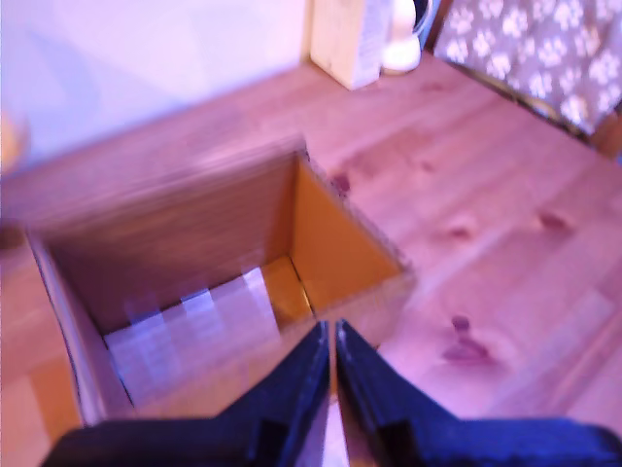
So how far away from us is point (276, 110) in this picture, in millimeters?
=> 553 millimeters
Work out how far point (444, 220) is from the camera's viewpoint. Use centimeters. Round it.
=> 46 centimeters
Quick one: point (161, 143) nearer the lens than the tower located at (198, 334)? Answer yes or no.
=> no
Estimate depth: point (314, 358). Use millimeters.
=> 102 millimeters
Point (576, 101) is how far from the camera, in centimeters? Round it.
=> 57 centimeters
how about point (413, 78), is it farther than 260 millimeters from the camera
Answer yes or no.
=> yes
